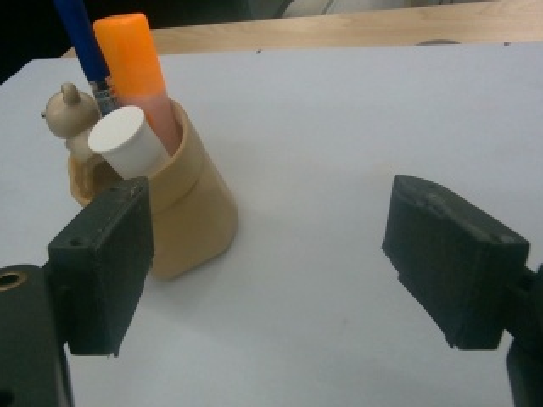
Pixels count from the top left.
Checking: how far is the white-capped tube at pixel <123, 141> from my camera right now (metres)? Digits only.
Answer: 0.143
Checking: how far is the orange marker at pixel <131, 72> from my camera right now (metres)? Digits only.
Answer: 0.170
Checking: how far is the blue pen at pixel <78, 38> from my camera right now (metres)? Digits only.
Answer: 0.163
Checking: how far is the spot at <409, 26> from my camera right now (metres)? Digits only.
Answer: 0.356
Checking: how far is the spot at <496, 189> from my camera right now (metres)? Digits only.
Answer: 0.201
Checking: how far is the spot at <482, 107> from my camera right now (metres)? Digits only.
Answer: 0.239
